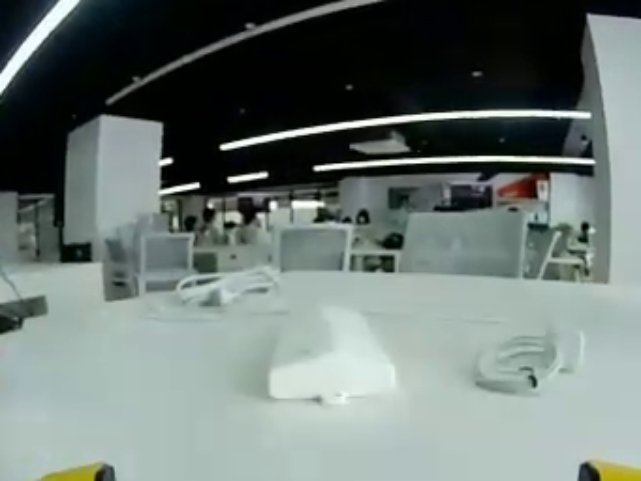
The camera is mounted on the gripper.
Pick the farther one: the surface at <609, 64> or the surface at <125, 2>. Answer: the surface at <125, 2>
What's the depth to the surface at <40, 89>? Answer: 3.67 m
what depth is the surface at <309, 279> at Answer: 1.04 m
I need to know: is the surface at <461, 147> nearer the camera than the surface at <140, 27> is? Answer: nope
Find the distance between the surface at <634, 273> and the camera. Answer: 2.04 m
